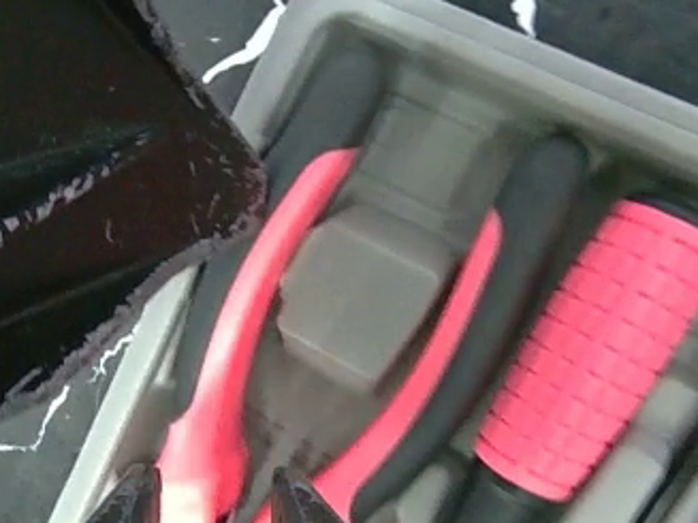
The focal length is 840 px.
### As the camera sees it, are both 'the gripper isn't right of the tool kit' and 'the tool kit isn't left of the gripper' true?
yes

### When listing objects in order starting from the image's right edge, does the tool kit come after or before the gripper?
before

